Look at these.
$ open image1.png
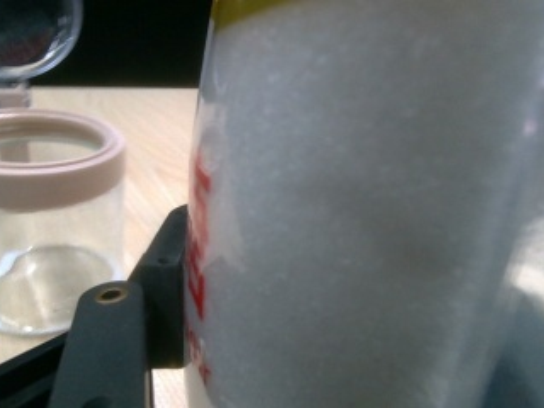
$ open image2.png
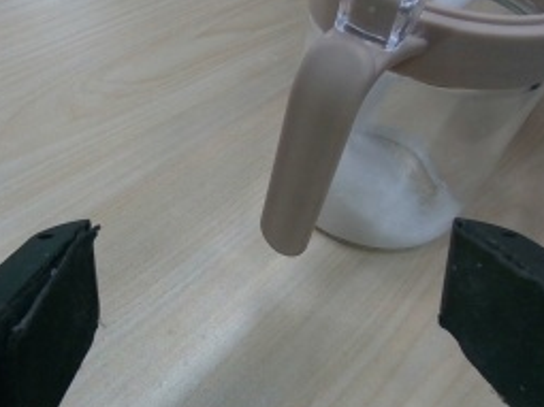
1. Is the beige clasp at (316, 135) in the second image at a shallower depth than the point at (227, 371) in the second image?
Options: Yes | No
Yes
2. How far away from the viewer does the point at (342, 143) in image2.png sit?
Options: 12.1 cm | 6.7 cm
12.1 cm
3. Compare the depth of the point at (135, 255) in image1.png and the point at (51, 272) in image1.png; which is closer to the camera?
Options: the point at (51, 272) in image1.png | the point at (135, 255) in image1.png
the point at (51, 272) in image1.png
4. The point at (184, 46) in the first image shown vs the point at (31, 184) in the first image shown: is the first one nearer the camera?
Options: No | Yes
No
